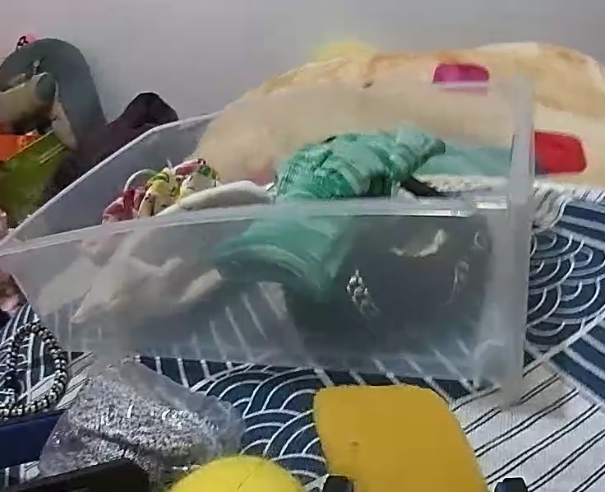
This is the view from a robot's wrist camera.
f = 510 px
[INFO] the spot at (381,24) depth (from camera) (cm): 146.8
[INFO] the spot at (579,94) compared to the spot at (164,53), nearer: spot at (579,94)
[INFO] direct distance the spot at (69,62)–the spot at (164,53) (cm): 36.1
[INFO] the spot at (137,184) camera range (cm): 33.9
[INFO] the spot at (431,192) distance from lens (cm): 26.5
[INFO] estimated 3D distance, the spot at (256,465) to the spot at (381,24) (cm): 155.4
